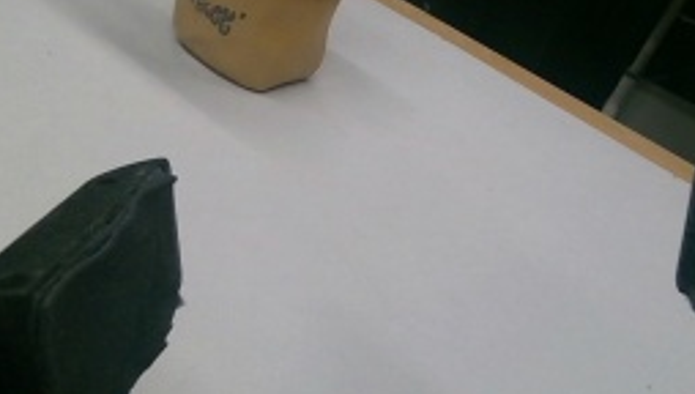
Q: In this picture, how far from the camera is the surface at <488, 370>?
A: Somewhere near 209 millimetres.
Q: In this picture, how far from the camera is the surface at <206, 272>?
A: Somewhere near 208 millimetres.
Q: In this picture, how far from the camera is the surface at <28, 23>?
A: Somewhere near 300 millimetres.
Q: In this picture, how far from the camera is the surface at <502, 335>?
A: Somewhere near 225 millimetres.
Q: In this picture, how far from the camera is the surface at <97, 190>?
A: Somewhere near 85 millimetres.
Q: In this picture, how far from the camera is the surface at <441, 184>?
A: Somewhere near 296 millimetres.
